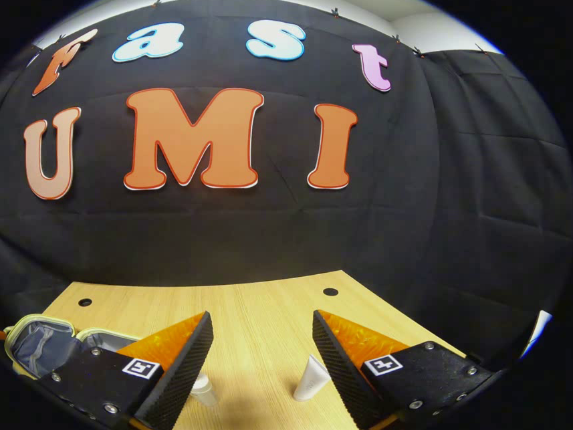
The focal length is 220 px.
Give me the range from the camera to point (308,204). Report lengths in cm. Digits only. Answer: 65.3
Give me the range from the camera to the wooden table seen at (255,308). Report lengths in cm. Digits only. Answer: 55.9
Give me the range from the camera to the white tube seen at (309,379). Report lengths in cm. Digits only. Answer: 22.8
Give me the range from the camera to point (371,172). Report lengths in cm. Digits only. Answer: 71.7
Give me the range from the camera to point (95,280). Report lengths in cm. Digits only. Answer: 47.3
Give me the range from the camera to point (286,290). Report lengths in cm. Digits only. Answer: 66.5
